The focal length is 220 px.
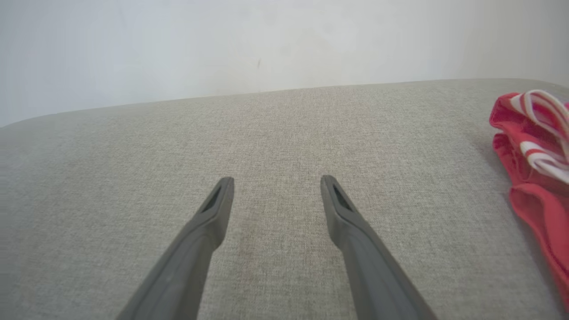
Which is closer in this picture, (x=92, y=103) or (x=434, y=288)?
(x=434, y=288)

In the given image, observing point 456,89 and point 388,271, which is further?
point 456,89

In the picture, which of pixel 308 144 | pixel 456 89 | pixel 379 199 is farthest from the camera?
pixel 456 89

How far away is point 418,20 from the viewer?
15.22 inches

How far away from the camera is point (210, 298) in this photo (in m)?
0.11

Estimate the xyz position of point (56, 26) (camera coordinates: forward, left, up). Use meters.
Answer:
(0.456, 0.524, 0.341)

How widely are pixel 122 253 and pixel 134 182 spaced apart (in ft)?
0.22

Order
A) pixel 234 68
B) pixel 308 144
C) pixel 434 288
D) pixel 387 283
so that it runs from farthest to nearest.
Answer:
pixel 234 68
pixel 308 144
pixel 434 288
pixel 387 283

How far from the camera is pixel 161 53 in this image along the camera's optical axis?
47.6cm

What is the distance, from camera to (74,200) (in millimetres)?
171

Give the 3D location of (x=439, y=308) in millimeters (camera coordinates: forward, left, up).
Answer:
(95, -71, -61)

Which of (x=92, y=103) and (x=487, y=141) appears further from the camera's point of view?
(x=92, y=103)

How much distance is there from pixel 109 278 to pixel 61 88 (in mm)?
735

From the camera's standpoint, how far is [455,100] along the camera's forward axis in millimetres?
240

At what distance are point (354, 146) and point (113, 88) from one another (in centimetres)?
65.1

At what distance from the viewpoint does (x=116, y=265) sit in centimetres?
12.7

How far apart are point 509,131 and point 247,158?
187 mm

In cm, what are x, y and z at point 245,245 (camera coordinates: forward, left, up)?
(12.8, 2.3, -4.1)

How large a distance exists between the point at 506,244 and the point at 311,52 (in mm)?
447

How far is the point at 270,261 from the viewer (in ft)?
0.39

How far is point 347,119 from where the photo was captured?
0.22 m

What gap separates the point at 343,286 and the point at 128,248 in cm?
13.2

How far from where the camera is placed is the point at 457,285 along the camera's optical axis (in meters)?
0.10
